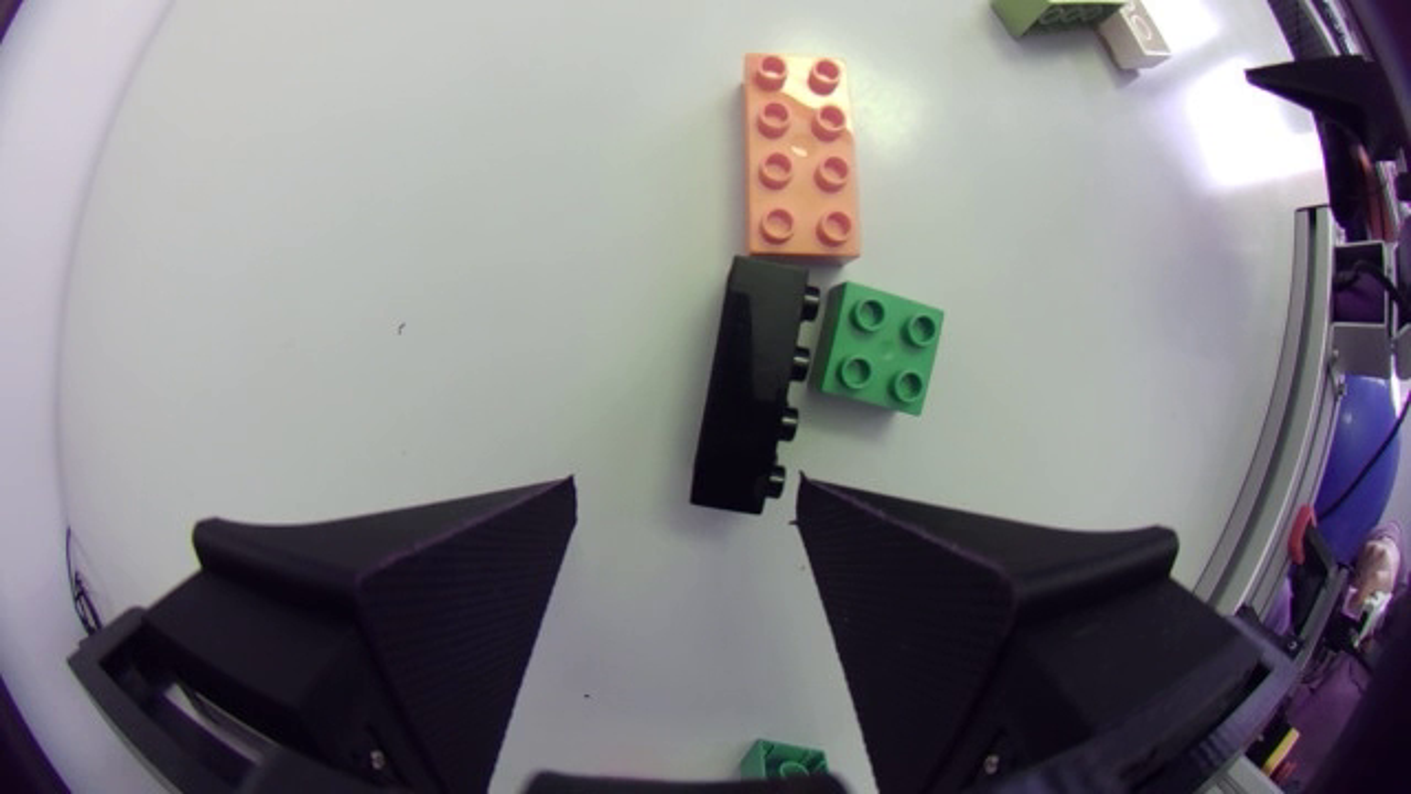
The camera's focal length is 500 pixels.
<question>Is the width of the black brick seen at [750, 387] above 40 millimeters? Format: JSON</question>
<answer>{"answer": false}</answer>
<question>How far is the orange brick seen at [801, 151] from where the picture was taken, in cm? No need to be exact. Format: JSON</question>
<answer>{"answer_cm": 13}</answer>
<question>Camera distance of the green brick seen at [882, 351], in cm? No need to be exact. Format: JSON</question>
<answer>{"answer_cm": 13}</answer>
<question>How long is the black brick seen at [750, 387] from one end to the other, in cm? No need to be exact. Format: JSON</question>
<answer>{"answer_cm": 6}</answer>
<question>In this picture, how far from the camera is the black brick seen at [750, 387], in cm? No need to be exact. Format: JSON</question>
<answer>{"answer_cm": 12}</answer>
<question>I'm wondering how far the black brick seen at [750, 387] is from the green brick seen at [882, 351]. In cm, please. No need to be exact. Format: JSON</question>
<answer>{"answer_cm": 4}</answer>
